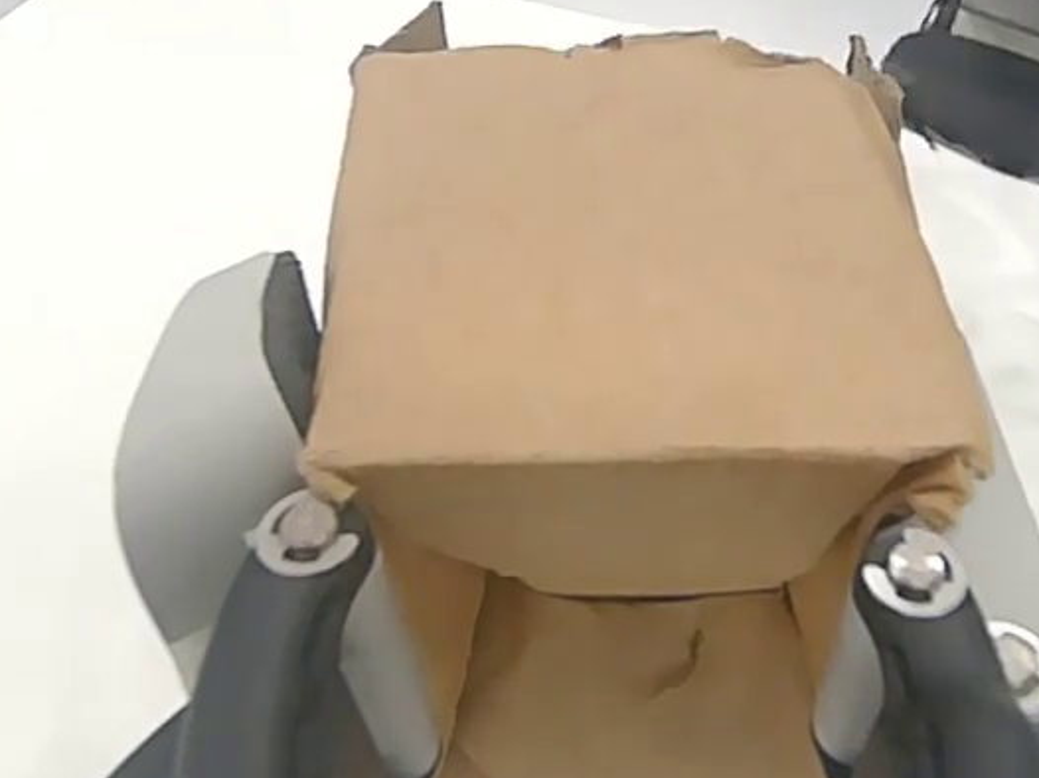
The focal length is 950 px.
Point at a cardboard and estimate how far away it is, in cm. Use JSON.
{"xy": [640, 348], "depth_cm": 10.6}
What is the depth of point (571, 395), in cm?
10.2
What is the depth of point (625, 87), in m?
0.14
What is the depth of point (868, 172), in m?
0.12
